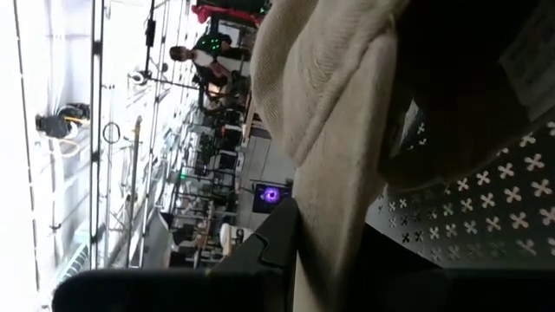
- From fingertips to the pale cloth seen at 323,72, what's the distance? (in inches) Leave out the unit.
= 2.1
